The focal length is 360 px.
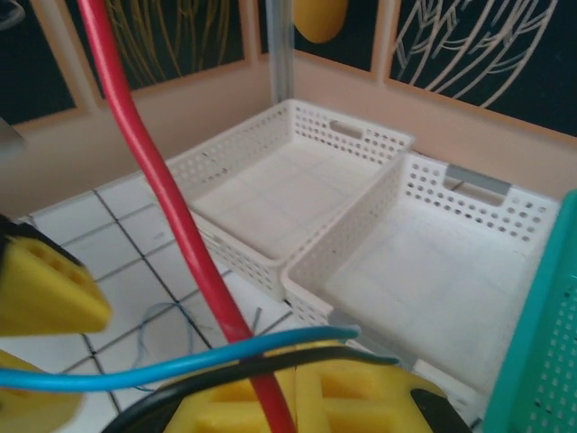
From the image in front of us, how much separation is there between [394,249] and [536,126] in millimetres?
272

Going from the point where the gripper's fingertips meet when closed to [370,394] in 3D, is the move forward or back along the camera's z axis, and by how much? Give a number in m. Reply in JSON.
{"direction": "back", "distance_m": 0.021}

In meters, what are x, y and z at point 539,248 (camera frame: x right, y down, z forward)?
(0.315, 0.035, 0.442)

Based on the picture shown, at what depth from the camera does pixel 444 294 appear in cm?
41.9

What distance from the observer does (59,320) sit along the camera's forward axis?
19.1 centimetres

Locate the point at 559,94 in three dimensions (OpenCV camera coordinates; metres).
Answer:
(0.356, -0.165, 0.463)

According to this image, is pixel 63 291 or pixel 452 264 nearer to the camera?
pixel 63 291

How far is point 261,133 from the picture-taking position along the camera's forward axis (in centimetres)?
63.8

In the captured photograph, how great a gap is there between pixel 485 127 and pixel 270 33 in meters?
0.482

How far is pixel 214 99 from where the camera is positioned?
762 mm

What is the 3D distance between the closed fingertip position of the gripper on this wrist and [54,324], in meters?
0.163

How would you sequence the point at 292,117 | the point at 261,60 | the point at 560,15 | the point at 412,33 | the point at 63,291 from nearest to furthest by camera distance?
the point at 63,291 → the point at 560,15 → the point at 412,33 → the point at 292,117 → the point at 261,60

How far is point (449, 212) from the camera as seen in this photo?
1.659ft

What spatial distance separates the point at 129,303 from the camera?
1.402 feet

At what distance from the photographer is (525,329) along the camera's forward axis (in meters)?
0.270

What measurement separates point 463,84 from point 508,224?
234mm

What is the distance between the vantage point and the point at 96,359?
14.77 inches

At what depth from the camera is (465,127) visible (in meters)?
0.579

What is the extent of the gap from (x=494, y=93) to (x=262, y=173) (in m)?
0.378

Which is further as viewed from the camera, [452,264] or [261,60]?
[261,60]

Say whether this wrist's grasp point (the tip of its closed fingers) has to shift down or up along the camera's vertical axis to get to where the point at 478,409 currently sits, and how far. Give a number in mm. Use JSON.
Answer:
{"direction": "down", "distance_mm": 111}

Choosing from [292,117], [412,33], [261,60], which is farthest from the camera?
[261,60]

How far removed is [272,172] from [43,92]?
38.2cm

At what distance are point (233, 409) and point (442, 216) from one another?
0.511 m

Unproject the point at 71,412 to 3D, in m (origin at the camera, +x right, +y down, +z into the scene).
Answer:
(-0.088, 0.078, 0.143)

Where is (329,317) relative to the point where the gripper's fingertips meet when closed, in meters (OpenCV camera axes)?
(0.034, 0.051, 0.220)

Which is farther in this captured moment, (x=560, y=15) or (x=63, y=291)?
(x=560, y=15)
